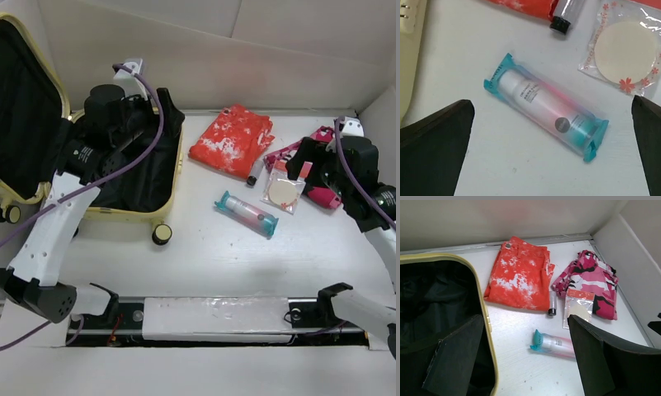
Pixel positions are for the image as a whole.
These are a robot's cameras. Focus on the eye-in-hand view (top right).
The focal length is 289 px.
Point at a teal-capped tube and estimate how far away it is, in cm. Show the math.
Location: (535, 98)
Edge pixels: (497, 69), (600, 144)
Apparent size = √((600 - 497)² + (144 - 69)²) = 127 px
Physical size ≈ 19.0 cm
Depth = focal length · physical size / apparent size = 289 · 19.0 / 127 = 43.2 cm
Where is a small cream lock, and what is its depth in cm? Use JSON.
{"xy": [406, 6], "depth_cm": 45.2}
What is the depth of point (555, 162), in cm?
43.0
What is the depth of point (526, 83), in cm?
42.5
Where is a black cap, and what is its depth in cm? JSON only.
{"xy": [560, 25], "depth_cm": 43.4}
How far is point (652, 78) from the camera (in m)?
0.399
